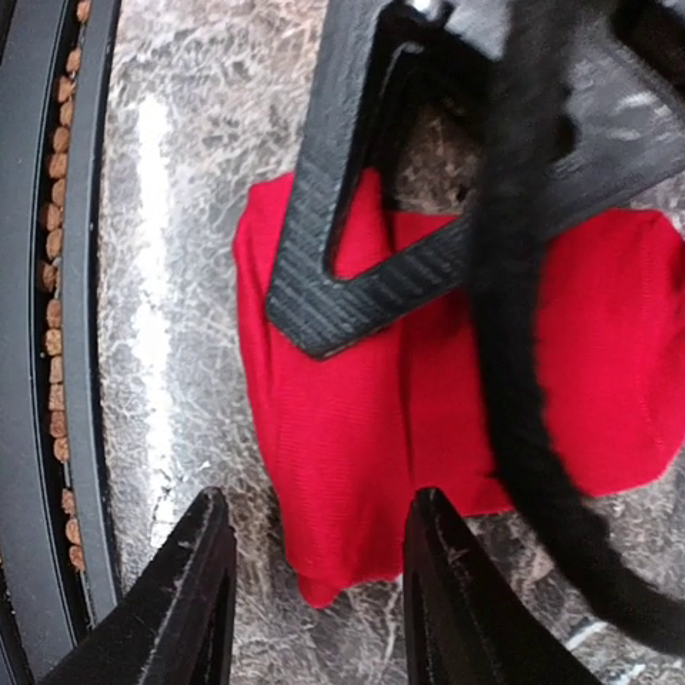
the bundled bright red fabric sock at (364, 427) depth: 9 cm
